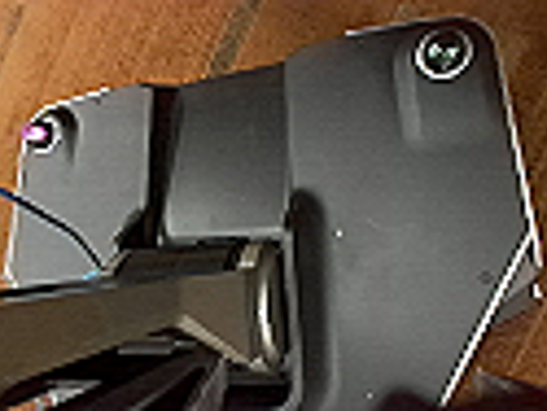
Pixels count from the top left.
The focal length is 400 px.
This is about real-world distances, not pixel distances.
**distance the point at (x=374, y=133) and the point at (x=365, y=299)**
~17.3 centimetres

**Can you measure the point at (x=155, y=229) to the point at (x=291, y=382)?**
~25.9 centimetres

**What's the distance from my viewpoint to the point at (x=365, y=299)?**
~38.6 centimetres

